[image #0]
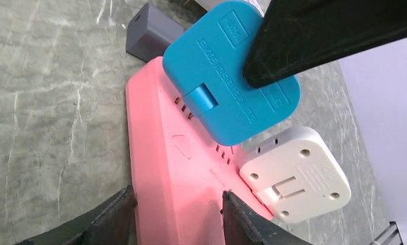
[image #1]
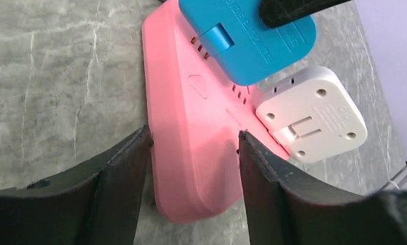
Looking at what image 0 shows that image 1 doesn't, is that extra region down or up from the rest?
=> up
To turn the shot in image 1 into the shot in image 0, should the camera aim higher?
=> yes
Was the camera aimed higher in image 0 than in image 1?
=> yes
